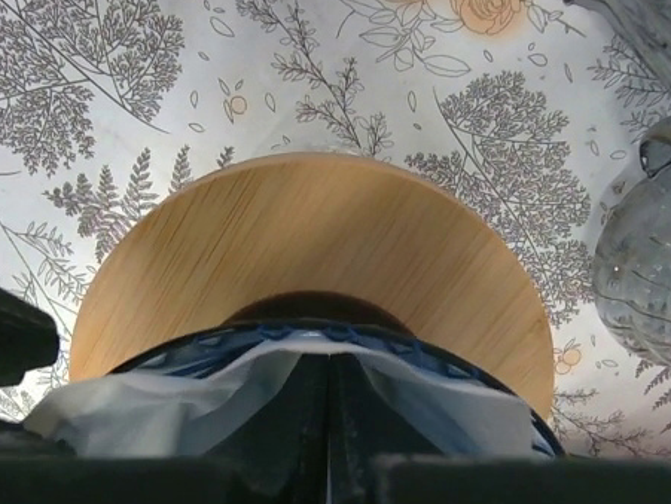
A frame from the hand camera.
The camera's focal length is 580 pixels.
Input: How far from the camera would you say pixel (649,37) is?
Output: 22.0 centimeters
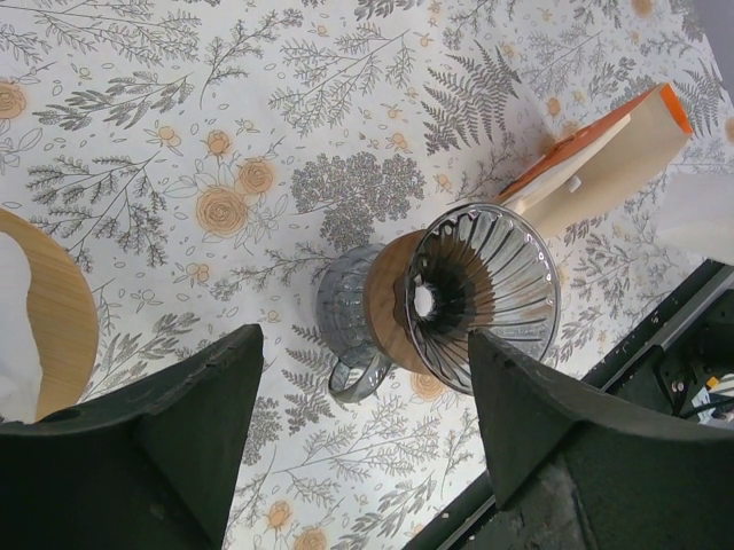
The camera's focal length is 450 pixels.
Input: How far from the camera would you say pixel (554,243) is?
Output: 49.6 centimeters
